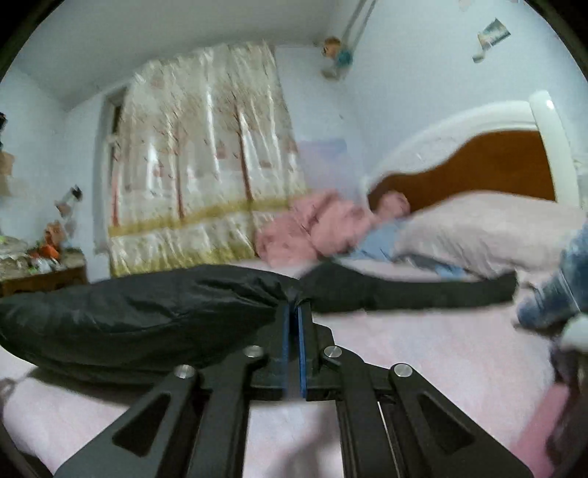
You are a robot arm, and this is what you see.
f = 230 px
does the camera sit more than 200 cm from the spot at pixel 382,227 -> no
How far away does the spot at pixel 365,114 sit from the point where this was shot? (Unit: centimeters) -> Maybe 137.7 cm.
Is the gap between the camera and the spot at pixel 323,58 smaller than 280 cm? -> yes
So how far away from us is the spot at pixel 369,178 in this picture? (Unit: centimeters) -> It's about 150.4 cm away.
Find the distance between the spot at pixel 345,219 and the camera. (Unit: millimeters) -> Depth: 1011 mm.
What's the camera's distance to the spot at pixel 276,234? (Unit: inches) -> It's roughly 51.5 in from the lens.
